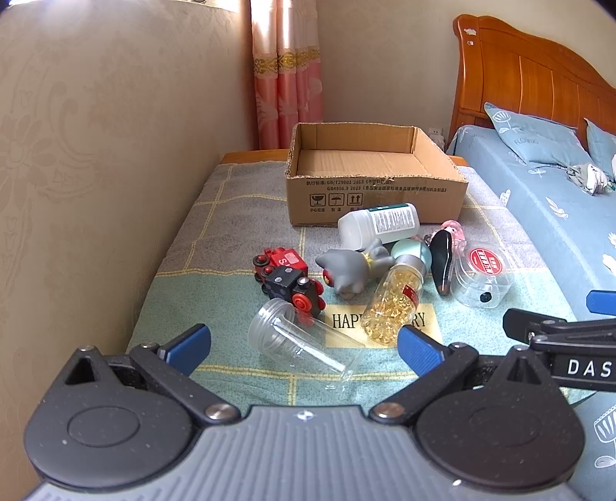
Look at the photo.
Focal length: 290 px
For this image, determine the depth of point (467, 278). Use centimetres. Reply in plain English. Close to 27.9cm.
Give me the depth of point (504, 162). Use centimetres. Reply in plain English. Roughly 84.3cm.
Give an estimate of the distance between point (465, 352) and point (154, 35). Use centimetres. Reply in plain English. I'd say 47.4cm.
What distance is point (504, 343) from the camera at? Use centimetres. Reply in plain English. It's about 24.8cm away.
In this image, which is closer: point (417, 53) or point (465, 352)? Reply in plain English. The closer one is point (465, 352).
